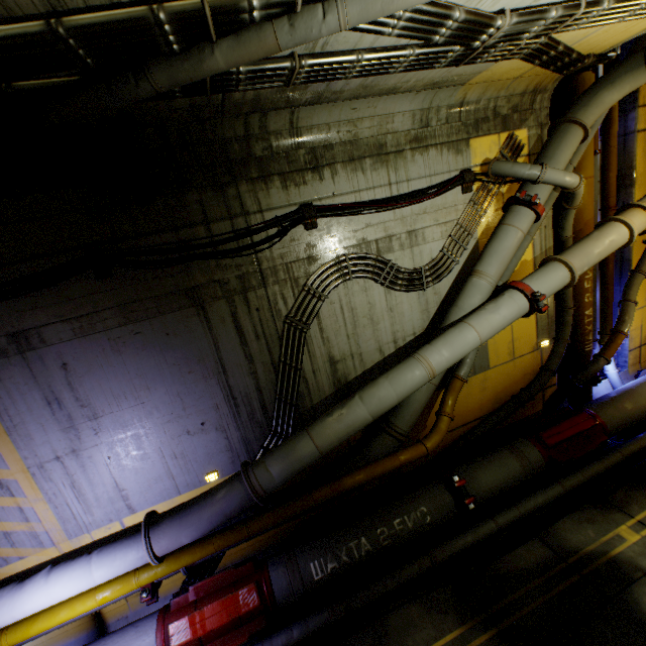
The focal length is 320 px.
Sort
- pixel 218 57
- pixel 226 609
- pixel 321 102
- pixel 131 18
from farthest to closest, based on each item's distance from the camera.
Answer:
pixel 226 609
pixel 321 102
pixel 218 57
pixel 131 18

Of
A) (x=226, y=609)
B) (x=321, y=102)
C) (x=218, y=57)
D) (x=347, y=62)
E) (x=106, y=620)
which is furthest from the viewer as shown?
(x=106, y=620)

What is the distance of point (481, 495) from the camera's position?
572 centimetres

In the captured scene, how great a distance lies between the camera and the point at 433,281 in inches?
234

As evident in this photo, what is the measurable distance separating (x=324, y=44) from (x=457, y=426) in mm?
6848

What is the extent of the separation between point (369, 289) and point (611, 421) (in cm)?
571

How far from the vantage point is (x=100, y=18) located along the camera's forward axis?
6.45 feet

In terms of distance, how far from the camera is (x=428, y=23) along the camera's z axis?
2.78 m

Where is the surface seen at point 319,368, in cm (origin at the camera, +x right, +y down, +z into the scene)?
(-6, 81, 566)

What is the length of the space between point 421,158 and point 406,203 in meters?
0.81

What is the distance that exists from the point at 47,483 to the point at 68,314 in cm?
254

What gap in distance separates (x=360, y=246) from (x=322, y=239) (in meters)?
0.69

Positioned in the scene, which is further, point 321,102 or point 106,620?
point 106,620

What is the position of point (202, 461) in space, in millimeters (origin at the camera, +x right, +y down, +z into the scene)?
(-1996, 2296, 5344)

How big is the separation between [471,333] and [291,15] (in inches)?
174

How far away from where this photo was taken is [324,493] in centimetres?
493

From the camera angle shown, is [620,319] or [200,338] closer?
[200,338]

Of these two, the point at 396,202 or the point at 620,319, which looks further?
the point at 620,319

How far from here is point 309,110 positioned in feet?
14.7

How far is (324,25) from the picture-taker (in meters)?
2.29

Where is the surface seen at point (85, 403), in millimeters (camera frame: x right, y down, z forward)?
(-3409, 1151, 4633)

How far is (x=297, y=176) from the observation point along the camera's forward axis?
4.91 meters

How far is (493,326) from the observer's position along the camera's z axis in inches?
201
